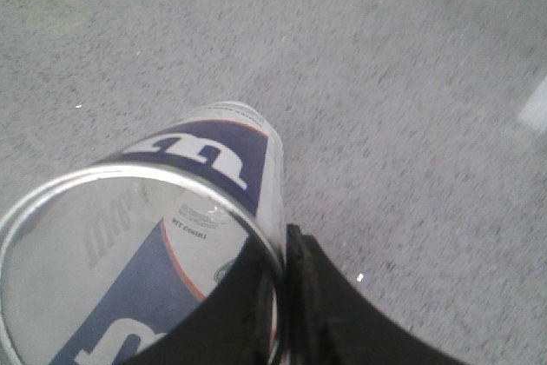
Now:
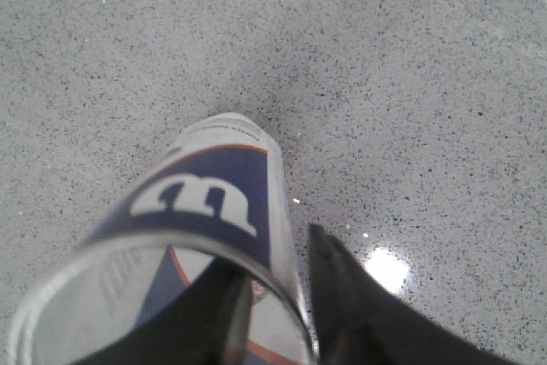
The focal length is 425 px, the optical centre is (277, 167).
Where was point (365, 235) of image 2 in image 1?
[361, 276]
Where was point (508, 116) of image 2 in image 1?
[490, 182]
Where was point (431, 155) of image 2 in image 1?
[423, 209]
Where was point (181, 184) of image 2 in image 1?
moved
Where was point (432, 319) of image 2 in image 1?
hidden
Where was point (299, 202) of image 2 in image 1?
hidden
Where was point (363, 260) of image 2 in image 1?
hidden
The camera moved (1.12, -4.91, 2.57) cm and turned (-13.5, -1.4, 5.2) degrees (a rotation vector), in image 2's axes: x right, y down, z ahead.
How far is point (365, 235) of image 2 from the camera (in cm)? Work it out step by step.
Match in image 1: (361, 276)
Lens distortion: small
Without the rotation = (361, 276) rotated by (13.5, 1.4, -5.2) degrees = (374, 166)
Parallax in y = 166 − 235 = -69 px
Pixels from centre = 166 − 167 = -1 px
Depth = (focal length × move down − pixels from centre × move ahead) ÷ parallax = (425 × (-4.91) − (-1) × 2.57) ÷ (-69) = (-2086.75 − (-2.57)) ÷ (-69) = -2084.18 ÷ (-69) = 30.2 cm
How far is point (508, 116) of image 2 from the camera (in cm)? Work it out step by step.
Match in image 1: (490, 182)
Lens distortion: small
Without the rotation = (490, 182) rotated by (13.5, 1.4, -5.2) degrees = (505, 59)
Parallax in y = 59 − 116 = -57 px
Pixels from centre = 59 − 167 = -108 px
Depth = (focal length × move down − pixels from centre × move ahead) ÷ parallax = (425 × (-4.91) − (-108) × 2.57) ÷ (-57) = (-2086.75 − (-277.56)) ÷ (-57) = -1809.19 ÷ (-57) = 31.7 cm
